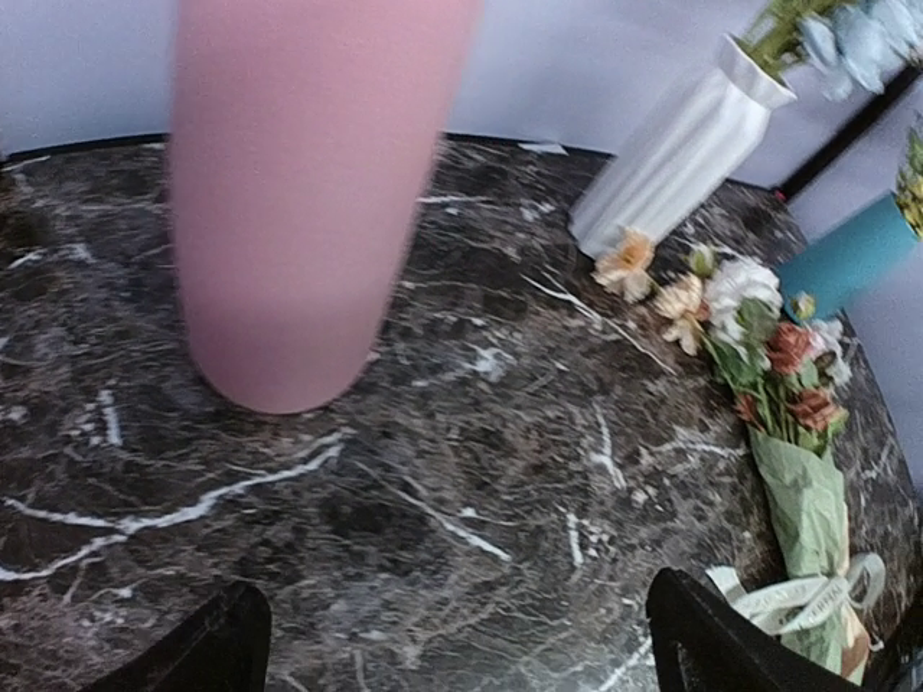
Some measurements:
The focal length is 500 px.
Q1. Between the vase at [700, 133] and the image centre, which has the larger pixel x-coordinate, the centre or the object? Answer in JSON.
A1. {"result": "the object"}

Q2. In normalised coordinates running from -1 at the right edge to +1 at the left edge, is the vase's horizontal coordinate positive or negative? Answer in JSON.
A2. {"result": "negative"}

